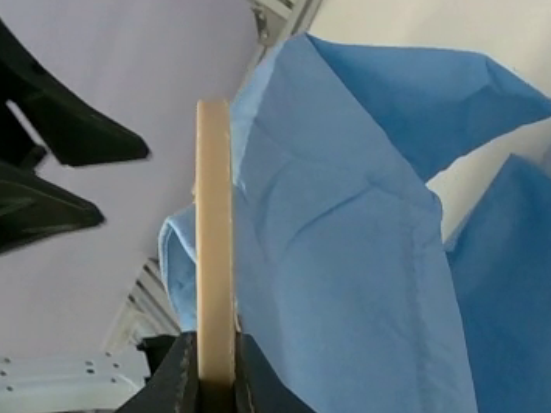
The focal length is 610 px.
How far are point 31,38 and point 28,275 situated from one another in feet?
1.163

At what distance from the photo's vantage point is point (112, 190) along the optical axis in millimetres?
926

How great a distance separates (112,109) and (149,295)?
0.314 metres

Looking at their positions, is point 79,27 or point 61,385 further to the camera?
point 79,27

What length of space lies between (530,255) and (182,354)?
49.8 cm

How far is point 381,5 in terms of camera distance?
2.652 ft

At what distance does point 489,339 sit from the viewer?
1.728ft

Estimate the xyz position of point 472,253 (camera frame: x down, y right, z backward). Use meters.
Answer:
(0.045, 0.184, -0.584)

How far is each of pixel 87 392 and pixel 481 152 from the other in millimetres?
478

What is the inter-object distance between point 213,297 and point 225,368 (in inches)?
0.54

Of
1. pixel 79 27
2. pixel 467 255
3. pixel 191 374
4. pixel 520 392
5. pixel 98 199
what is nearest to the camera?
pixel 191 374

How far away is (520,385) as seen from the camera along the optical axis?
0.497m

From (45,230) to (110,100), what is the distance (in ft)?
1.883

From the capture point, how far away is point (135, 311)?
1.006 m

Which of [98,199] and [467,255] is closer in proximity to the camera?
[467,255]

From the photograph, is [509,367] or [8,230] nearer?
[8,230]

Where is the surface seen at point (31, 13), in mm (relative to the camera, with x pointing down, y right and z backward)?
(-242, -306, -751)

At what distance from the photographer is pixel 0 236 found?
12.94 inches

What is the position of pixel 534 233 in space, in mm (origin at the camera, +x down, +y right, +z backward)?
(25, 227, -554)

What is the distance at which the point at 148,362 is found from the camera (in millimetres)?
670

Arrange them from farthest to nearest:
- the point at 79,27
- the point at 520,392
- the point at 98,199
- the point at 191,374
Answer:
the point at 98,199 → the point at 79,27 → the point at 520,392 → the point at 191,374

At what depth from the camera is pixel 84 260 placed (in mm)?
947

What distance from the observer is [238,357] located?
114 mm
